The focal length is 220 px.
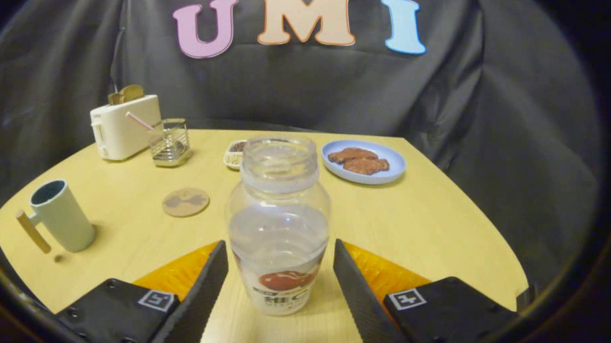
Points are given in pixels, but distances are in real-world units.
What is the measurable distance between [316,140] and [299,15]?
1.740ft

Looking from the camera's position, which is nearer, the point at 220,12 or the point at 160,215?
the point at 160,215

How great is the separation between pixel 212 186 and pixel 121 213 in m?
0.187

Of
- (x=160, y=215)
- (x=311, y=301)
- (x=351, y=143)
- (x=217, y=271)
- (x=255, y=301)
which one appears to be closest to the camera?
(x=217, y=271)

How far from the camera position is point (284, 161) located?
103 millimetres

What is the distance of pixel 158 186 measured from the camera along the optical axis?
363mm

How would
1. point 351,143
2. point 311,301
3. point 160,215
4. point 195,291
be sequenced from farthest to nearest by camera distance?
1. point 351,143
2. point 160,215
3. point 311,301
4. point 195,291

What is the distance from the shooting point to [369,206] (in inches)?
13.56

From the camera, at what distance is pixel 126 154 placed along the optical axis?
0.450m

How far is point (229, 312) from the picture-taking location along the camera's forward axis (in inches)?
6.59

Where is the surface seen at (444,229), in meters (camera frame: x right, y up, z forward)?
(0.221, -0.107, 0.283)

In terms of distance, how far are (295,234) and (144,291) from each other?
8.5 centimetres

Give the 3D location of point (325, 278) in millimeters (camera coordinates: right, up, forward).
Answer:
(25, -138, 219)

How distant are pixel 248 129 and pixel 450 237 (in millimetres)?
788

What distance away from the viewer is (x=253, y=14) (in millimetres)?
582

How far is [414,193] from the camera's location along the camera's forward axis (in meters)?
0.376

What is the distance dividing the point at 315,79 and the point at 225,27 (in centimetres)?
42.8

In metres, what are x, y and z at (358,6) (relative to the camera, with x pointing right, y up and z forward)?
(0.208, 0.660, 0.537)

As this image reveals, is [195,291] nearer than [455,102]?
Yes

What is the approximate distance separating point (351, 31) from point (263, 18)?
31.8 centimetres

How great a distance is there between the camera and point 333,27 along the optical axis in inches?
23.45

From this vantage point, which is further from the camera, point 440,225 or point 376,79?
point 376,79

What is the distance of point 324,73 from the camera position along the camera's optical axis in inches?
27.30
